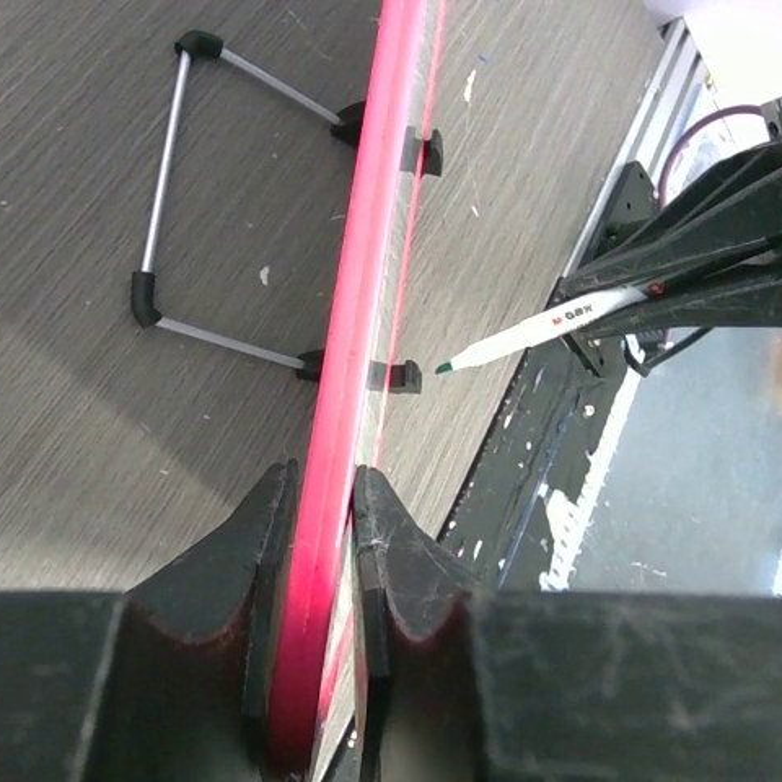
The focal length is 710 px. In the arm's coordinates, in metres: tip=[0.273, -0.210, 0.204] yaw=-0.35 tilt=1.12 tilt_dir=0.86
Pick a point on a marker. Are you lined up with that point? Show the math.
Marker: pixel (580, 310)
Where the gripper would land if lowered straight down: (57, 482)
Offset right in the image: about 0.133 m
Offset up in the image: about 0.061 m
Image right, in the arm's axes = (cos(yaw), sin(yaw)) = (cos(-0.35), sin(-0.35)) = (0.939, -0.343)
Image up, in the arm's axes = (-sin(yaw), cos(yaw)) = (0.343, 0.939)
Move = offset right * image right + offset up * image up = 0.133 * (0.939, -0.343) + 0.061 * (0.343, 0.939) = (0.146, 0.012) m
Goal = tip + move = (0.273, -0.210) + (0.146, 0.012) = (0.419, -0.198) m
Distance to move = sqrt(0.146^2 + 0.012^2) = 0.146 m
Lined up (within 0.02 m)? 0.146 >= 0.02, so no
